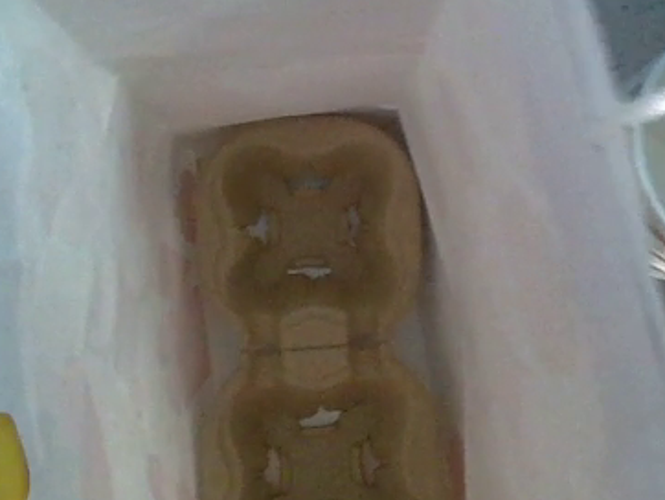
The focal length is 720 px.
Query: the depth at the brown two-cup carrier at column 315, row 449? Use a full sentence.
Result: The brown two-cup carrier at column 315, row 449 is at a depth of 36.4 centimetres.
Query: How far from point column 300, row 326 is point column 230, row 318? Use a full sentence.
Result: The distance of point column 230, row 318 from point column 300, row 326 is about 3.3 centimetres.
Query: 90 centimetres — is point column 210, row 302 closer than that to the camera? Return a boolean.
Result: true
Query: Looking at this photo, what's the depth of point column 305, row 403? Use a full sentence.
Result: The camera sees point column 305, row 403 at a depth of 35.1 centimetres.
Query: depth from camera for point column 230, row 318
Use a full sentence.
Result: From where the picture was taken, point column 230, row 318 is about 34.2 centimetres away.
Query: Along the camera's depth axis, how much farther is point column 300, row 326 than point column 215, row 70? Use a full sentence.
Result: The front-to-back separation from point column 215, row 70 back to point column 300, row 326 is 8.5 centimetres.
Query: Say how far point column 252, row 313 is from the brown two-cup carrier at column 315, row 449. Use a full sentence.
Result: The segment joining point column 252, row 313 and the brown two-cup carrier at column 315, row 449 has a length of 7.8 centimetres.
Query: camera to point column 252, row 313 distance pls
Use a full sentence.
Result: In this image, the depth of point column 252, row 313 is roughly 34.0 centimetres.
